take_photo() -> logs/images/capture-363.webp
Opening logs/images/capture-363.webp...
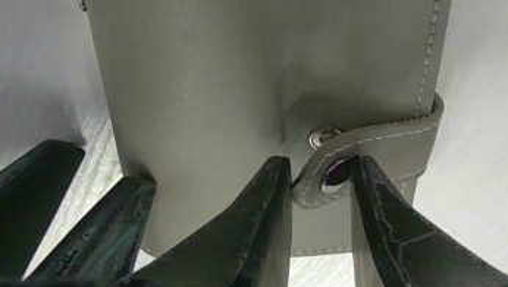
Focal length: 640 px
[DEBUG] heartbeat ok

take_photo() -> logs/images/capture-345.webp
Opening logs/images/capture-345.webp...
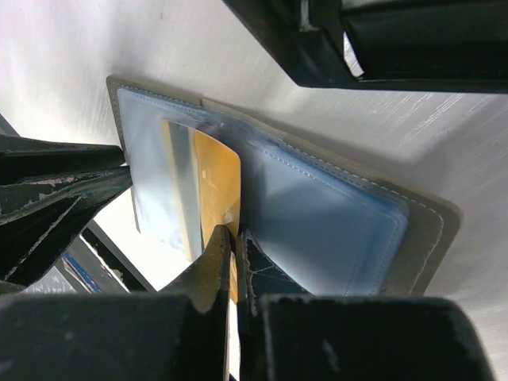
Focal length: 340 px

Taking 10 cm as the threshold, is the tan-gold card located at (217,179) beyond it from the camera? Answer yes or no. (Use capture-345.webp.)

yes

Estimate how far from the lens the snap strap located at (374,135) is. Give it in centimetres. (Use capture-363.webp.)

15.3

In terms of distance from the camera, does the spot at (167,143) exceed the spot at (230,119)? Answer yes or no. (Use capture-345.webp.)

yes

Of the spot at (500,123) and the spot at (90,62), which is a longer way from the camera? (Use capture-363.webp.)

spot at (500,123)

